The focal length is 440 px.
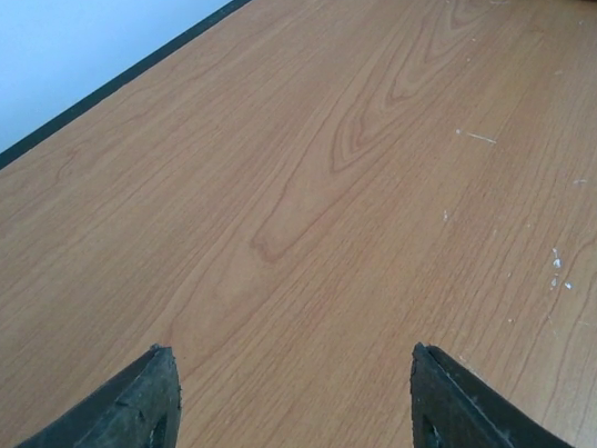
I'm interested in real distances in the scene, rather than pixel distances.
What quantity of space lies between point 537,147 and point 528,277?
0.127 meters

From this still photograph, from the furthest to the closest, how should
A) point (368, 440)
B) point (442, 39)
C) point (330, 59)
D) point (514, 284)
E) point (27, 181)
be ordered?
point (442, 39) → point (330, 59) → point (27, 181) → point (514, 284) → point (368, 440)

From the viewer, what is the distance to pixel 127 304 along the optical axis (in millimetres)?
267

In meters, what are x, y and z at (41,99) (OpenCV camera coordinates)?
(-0.212, -0.103, 0.348)

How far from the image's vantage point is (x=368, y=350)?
10.23 inches

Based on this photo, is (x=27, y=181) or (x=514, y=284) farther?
(x=27, y=181)

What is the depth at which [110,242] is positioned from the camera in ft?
0.950

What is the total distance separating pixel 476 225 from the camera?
314mm

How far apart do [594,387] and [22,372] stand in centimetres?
32.9

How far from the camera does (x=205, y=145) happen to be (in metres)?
0.341

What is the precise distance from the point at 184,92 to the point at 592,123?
35.6 centimetres

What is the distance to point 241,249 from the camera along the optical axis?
0.293m

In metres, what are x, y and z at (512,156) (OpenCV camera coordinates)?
(0.173, -0.055, 0.353)

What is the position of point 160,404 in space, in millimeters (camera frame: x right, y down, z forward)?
(-28, 36, 87)

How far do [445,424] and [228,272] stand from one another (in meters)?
0.216

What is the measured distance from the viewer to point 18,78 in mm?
322

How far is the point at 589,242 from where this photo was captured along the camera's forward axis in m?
0.311

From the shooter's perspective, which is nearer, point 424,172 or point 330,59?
point 424,172

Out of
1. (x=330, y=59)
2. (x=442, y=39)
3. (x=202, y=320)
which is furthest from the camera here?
(x=442, y=39)

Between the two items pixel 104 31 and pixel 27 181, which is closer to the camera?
pixel 27 181

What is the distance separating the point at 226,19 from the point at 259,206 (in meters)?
0.236

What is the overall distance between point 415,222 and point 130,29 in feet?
0.995

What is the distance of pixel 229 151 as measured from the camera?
33.9cm
